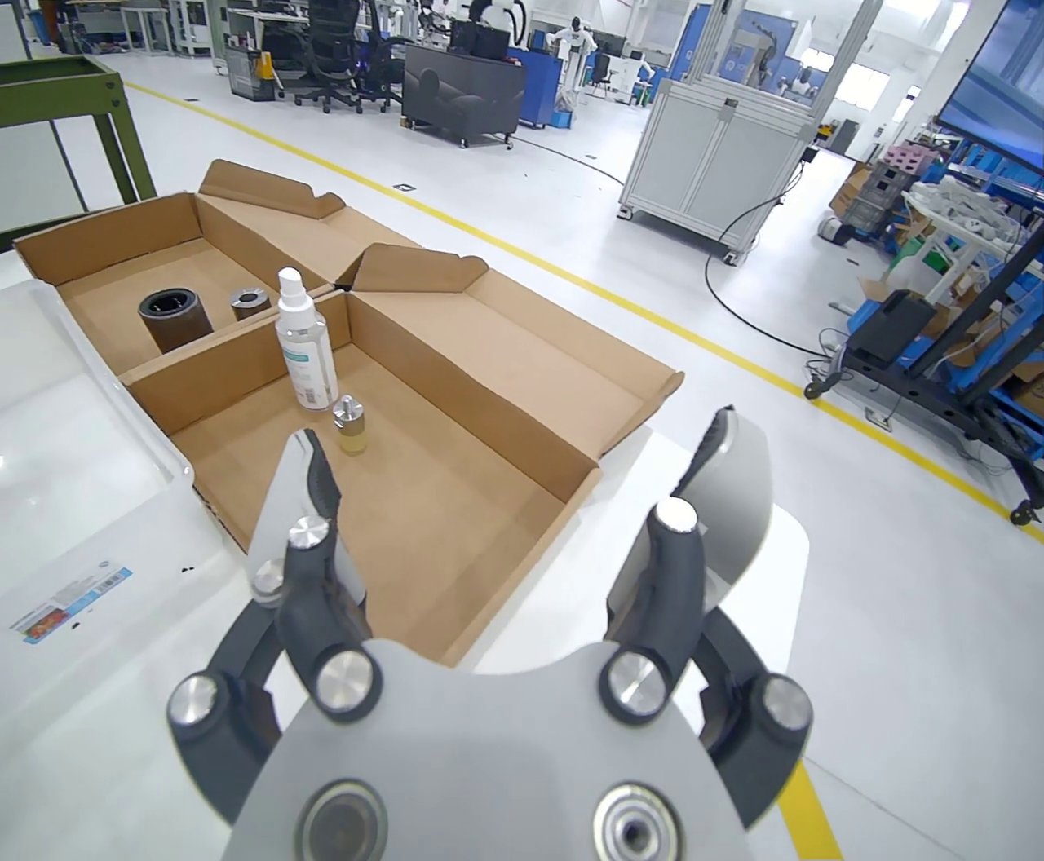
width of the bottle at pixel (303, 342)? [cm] 4.0 centimetres
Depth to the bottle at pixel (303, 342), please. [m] 0.326 metres
